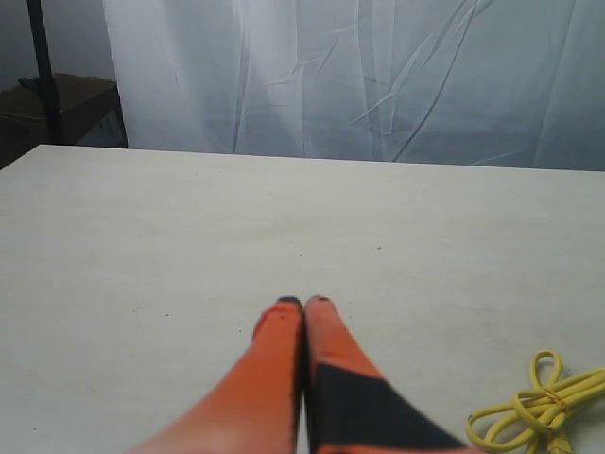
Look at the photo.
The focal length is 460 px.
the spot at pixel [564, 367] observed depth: 36 cm.
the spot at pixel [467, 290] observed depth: 44 cm.
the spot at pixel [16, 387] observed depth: 33 cm.
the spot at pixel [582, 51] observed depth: 71 cm.
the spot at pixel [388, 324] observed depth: 40 cm.
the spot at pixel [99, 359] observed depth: 35 cm.
